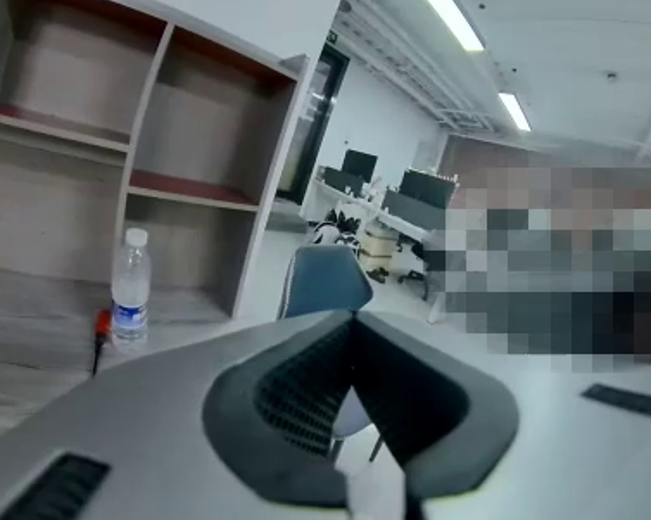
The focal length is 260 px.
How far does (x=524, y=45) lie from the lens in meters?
1.50

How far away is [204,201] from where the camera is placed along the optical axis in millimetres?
440

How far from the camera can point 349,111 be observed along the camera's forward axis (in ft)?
10.83

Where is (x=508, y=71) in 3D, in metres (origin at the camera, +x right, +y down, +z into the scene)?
(2.170, -2.105, 2.066)

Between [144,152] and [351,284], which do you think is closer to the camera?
[144,152]

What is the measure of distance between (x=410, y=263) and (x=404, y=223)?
118.9 centimetres

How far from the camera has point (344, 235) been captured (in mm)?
3033

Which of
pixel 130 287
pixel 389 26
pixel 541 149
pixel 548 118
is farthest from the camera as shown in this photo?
pixel 541 149

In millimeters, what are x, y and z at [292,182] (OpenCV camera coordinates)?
(-470, -1061, 3484)

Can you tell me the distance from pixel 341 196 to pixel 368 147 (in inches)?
46.86

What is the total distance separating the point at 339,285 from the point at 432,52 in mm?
3106

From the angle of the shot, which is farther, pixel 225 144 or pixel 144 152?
pixel 225 144

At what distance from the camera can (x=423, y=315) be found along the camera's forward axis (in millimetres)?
2450

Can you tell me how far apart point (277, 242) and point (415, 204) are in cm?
158.0

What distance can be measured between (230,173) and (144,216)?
0.21 meters

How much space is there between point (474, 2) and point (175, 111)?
2.50 metres

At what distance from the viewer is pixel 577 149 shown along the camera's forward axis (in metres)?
2.84

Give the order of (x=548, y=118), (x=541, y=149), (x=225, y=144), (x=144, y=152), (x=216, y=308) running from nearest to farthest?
(x=144, y=152) < (x=225, y=144) < (x=216, y=308) < (x=548, y=118) < (x=541, y=149)

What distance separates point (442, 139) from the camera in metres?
4.43

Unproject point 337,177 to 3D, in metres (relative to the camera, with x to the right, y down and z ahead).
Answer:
(0.150, -1.079, 3.276)

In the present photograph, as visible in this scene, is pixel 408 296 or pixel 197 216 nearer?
pixel 197 216

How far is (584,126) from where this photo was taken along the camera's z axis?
2356 millimetres

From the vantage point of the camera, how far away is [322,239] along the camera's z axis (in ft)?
9.77
